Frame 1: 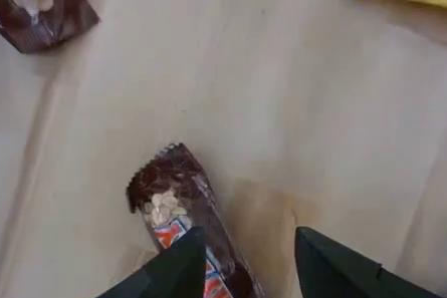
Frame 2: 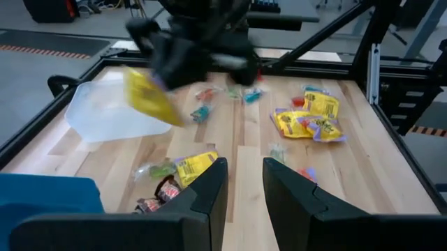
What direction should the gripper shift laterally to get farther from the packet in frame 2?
left
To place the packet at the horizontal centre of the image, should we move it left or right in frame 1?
right
